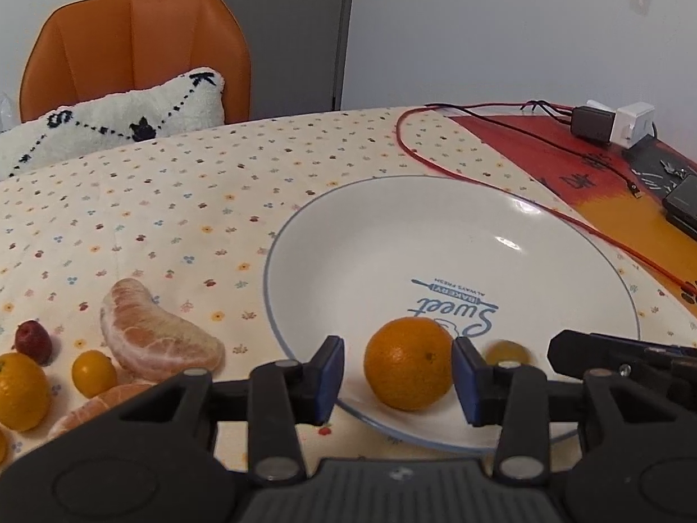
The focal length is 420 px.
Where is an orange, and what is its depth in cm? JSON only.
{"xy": [409, 354], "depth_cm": 17.2}
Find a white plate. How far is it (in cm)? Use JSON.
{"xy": [475, 258], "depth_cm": 28.4}
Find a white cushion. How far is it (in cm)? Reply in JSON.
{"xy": [185, 104], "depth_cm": 66.0}
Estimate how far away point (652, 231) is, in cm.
38.5
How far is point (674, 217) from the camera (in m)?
0.404
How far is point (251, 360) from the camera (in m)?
0.202
